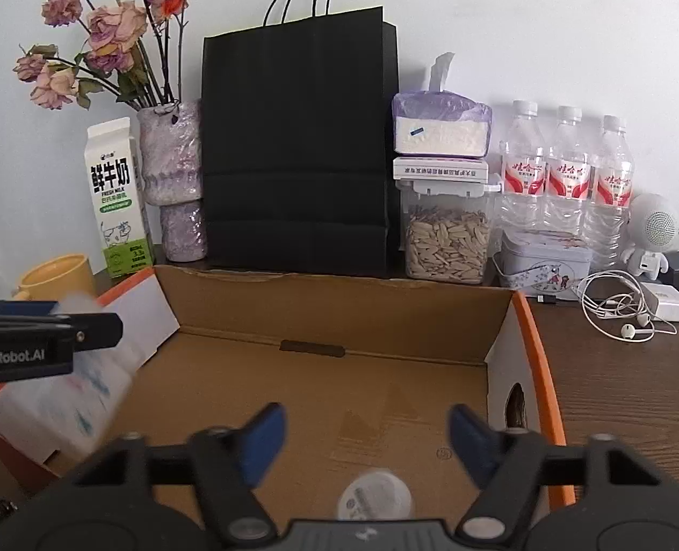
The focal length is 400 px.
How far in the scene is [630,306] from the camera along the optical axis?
365mm

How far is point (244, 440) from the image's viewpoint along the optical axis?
87mm

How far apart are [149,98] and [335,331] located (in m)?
0.445

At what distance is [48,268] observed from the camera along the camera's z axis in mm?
402

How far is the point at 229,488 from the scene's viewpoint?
0.064 meters

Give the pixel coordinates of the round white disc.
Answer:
(374, 499)

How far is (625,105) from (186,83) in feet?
2.195

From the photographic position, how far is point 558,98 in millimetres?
443

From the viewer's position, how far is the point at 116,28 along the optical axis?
1.214 ft

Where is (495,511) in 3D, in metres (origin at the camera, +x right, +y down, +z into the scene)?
(0.026, 0.039, 0.055)

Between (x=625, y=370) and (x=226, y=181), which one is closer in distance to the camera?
(x=625, y=370)

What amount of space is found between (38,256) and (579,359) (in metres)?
1.200

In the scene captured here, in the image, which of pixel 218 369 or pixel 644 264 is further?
pixel 644 264

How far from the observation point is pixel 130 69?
1.440 ft

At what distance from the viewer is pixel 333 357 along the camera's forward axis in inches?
12.88

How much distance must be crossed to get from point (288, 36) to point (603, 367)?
1.630ft

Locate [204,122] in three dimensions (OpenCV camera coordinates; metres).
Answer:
(-0.182, -0.209, 0.490)

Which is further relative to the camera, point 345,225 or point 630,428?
point 345,225
